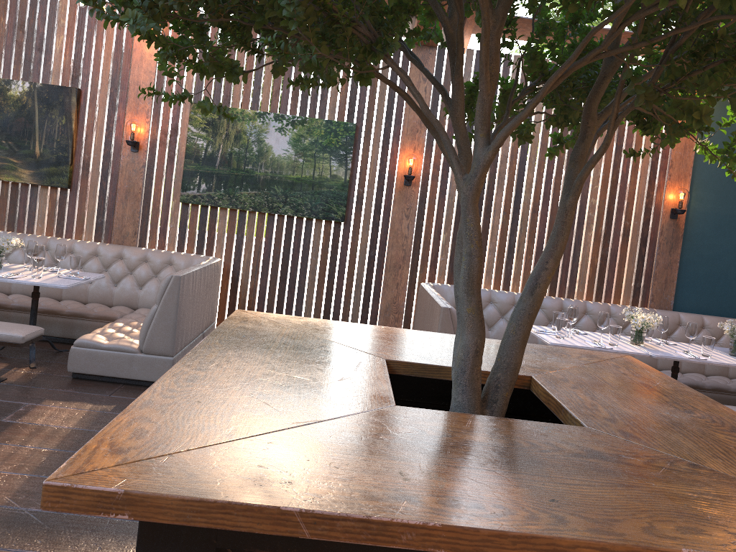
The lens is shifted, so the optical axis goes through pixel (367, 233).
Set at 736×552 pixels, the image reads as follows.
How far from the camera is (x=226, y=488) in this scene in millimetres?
1096

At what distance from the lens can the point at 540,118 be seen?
644 cm

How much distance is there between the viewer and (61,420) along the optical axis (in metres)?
3.88

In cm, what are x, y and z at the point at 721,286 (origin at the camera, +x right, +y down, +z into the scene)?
(368, 55, 660)

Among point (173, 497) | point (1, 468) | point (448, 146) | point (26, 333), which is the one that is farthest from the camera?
point (26, 333)

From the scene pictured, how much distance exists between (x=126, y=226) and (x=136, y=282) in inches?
24.8

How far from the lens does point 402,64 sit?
20.9 ft

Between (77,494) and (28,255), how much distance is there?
4727 millimetres

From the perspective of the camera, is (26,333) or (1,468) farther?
(26,333)

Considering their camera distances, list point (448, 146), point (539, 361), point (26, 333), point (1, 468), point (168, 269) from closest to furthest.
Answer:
point (448, 146) < point (539, 361) < point (1, 468) < point (26, 333) < point (168, 269)

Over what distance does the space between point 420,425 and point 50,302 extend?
519cm

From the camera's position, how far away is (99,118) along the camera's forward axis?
6320 millimetres

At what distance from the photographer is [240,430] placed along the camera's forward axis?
4.51 feet

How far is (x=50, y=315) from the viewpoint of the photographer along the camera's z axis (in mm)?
5604

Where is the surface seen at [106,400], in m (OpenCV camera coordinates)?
(-1.78, 1.14, 4.32)

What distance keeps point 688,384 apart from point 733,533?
521 centimetres

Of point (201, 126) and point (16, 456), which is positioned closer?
point (16, 456)

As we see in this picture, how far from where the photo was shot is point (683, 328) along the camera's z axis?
6.35 metres

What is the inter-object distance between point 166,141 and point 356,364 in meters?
4.89

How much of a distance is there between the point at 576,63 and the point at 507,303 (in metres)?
4.88

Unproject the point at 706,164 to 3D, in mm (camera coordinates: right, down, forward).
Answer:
(3489, -702, 6548)

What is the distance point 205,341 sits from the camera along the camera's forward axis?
215 cm
